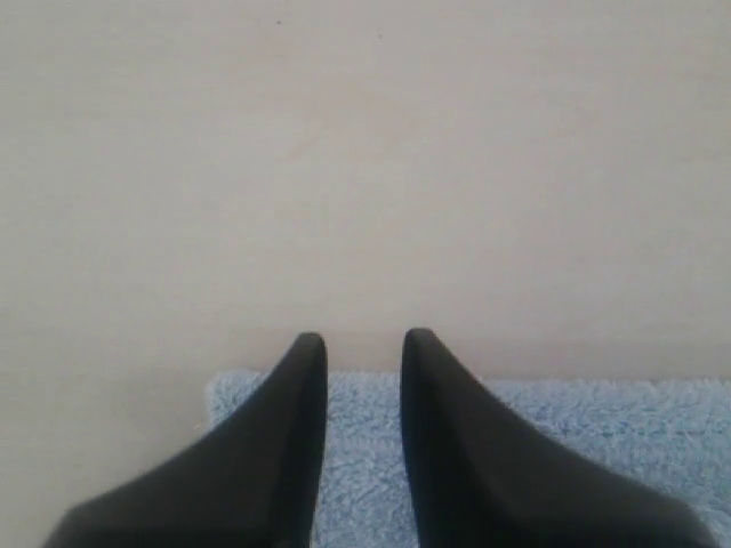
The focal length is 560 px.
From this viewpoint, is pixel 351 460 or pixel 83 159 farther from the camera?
pixel 83 159

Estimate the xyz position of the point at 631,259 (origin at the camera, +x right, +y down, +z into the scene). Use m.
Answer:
(0.083, 0.003, 0.176)

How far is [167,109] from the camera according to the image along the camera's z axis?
201 mm

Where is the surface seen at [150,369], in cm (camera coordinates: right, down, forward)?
(-6.7, 3.8, 17.7)

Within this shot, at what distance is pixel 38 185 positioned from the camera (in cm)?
19.7

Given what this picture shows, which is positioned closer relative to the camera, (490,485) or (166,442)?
(490,485)

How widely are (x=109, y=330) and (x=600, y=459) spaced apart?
0.504 ft

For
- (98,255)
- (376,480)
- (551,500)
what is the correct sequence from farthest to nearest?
(98,255)
(376,480)
(551,500)

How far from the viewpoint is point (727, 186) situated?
0.592 ft

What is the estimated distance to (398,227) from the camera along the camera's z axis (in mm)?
184

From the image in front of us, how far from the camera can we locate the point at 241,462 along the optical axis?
67mm

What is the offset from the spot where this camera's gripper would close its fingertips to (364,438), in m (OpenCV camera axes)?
(-0.001, 0.025, 0.048)

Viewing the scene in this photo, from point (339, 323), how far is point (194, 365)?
47 mm

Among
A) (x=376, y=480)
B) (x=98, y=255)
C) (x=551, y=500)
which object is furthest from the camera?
(x=98, y=255)

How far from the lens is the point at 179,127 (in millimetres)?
199

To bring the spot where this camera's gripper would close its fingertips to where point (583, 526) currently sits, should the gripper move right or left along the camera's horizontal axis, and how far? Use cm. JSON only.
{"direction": "right", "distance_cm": 1.8}

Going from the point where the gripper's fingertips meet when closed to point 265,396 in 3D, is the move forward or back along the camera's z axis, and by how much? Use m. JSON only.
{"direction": "back", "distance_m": 0.033}

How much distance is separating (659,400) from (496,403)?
0.343 feet

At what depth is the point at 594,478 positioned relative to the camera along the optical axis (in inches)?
2.53

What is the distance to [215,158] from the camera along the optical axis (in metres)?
0.195

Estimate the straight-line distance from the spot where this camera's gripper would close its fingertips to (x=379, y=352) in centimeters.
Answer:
5.4

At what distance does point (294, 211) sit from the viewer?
0.188 m

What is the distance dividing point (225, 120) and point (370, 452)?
121 millimetres

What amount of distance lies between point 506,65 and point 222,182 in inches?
4.20

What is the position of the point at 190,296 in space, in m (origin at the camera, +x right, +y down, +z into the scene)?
(-0.056, 0.015, 0.183)

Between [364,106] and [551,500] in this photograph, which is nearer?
[551,500]

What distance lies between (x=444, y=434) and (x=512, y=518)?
0.101 ft
